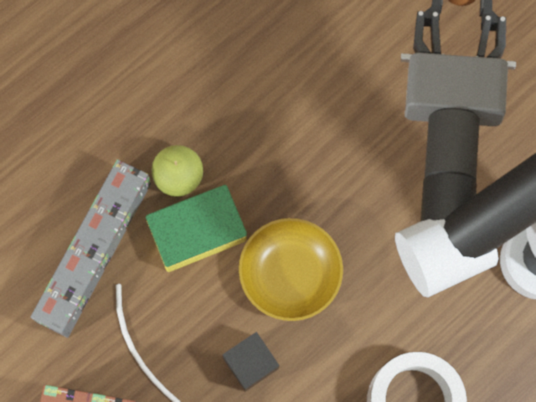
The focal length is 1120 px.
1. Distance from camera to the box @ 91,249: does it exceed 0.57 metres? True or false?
true
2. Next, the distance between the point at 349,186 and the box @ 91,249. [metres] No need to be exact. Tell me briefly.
A string stretched from the point at 349,186 to the box @ 91,249 would measure 0.3 metres.
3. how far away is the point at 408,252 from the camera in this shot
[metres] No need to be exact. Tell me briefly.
Along the camera's viewing axis, the point at 408,252 is 1.1 metres out.
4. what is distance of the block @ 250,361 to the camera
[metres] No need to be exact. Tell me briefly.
From the viewpoint of this photo, the block @ 250,361 is 1.3 metres away.
